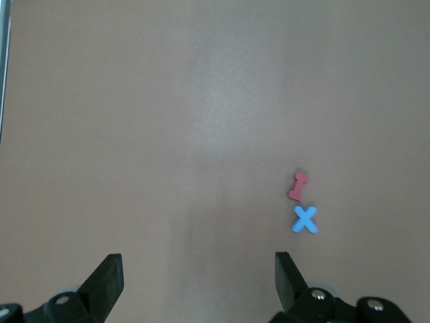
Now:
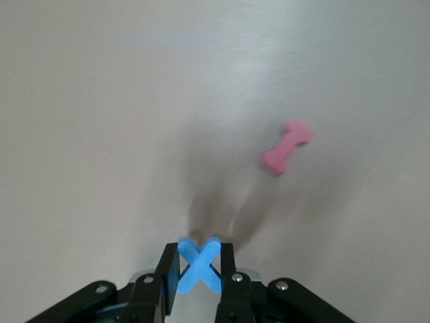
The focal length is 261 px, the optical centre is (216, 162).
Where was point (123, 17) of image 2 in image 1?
[209, 137]
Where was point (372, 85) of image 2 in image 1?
[335, 142]
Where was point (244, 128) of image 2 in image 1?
[282, 176]
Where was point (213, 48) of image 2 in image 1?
[257, 142]
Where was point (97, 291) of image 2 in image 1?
on the gripper
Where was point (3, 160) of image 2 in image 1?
[156, 224]
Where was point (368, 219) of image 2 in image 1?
[353, 204]
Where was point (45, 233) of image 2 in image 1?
[187, 258]
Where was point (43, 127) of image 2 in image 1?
[177, 201]
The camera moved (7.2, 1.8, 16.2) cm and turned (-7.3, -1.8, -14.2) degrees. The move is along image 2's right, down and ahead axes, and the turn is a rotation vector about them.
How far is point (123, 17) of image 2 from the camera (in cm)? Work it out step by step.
In image 1: (209, 137)
Lens distortion: small
Without the rotation = (209, 137) rotated by (7.3, 1.8, 14.2) degrees = (228, 103)
Shift in x = 228 - 123 = 105 px
Pixels from centre = 228 - 216 = 12 px
Depth = (focal length * move right - pixels from centre * move ahead) / shift = (261 * 7.2 - 12 * 16.2) / 105 = (1879.2 - 194.4) / 105 = 1684.8 / 105 = 16.0 cm
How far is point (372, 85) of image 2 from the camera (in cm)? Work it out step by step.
In image 1: (335, 142)
Lens distortion: small
Without the rotation = (335, 142) rotated by (7.3, 1.8, 14.2) degrees = (352, 140)
Shift in y = 140 - 85 = 55 px
Pixels from centre = 140 - 162 = -22 px
Depth = (focal length * move down - pixels from centre * move ahead) / shift = (261 * 1.8 - (-22) * 16.2) / 55 = (469.8 - (-356.4)) / 55 = 826.2 / 55 = 15.0 cm
